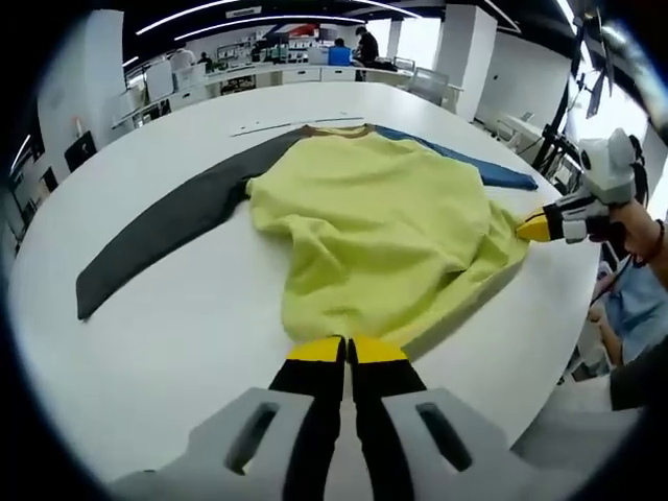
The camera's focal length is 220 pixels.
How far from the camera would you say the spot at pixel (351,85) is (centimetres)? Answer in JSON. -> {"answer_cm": 78.3}
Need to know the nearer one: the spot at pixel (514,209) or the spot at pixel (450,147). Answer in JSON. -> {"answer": "spot at pixel (514,209)"}
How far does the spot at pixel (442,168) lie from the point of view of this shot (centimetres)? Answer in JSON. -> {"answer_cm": 25.2}
